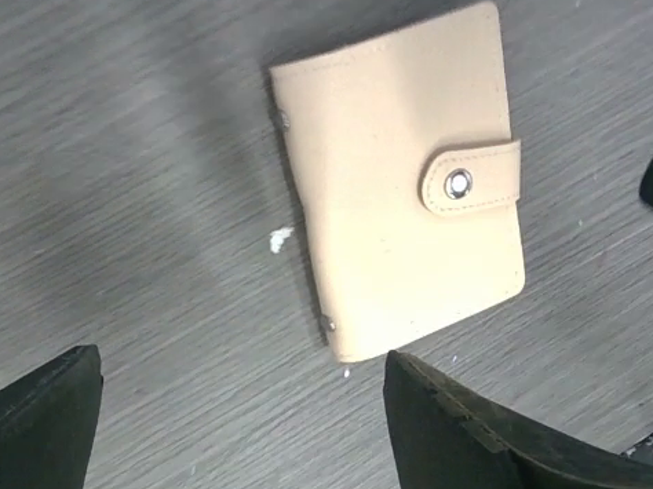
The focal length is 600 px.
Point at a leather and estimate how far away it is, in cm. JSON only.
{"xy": [394, 109], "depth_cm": 18.3}
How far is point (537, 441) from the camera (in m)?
0.087
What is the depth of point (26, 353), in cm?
19.4
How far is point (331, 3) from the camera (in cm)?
18.8
